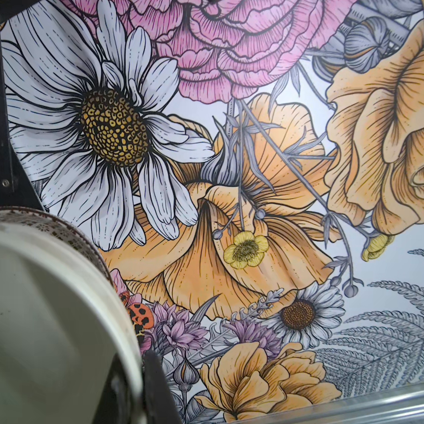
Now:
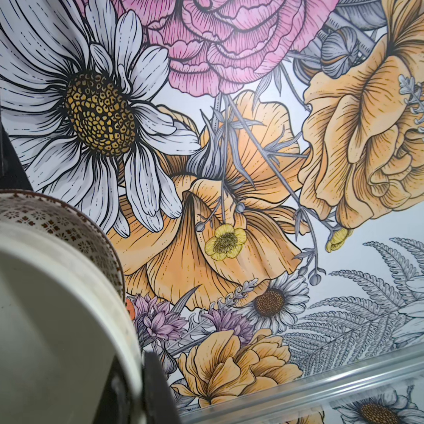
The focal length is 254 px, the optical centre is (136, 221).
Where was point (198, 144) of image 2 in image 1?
[211, 151]
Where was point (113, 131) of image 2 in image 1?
[126, 142]
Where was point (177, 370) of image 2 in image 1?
[200, 381]
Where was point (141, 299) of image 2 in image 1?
[159, 306]
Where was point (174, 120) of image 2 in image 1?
[186, 129]
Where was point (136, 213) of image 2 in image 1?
[152, 221]
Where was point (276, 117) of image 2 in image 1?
[296, 118]
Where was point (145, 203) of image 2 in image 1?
[160, 211]
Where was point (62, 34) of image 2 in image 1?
[76, 56]
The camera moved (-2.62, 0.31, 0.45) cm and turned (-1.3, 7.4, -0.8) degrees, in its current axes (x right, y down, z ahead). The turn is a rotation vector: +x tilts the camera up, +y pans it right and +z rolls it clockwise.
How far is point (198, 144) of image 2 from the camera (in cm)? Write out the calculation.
In image 1: (211, 151)
Lens distortion: small, but non-square pixels can throw off triangulation
Estimated depth: about 34.7 cm
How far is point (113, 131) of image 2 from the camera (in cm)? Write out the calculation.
In image 1: (126, 142)
Lens distortion: small, but non-square pixels can throw off triangulation
Estimated depth: about 33.4 cm
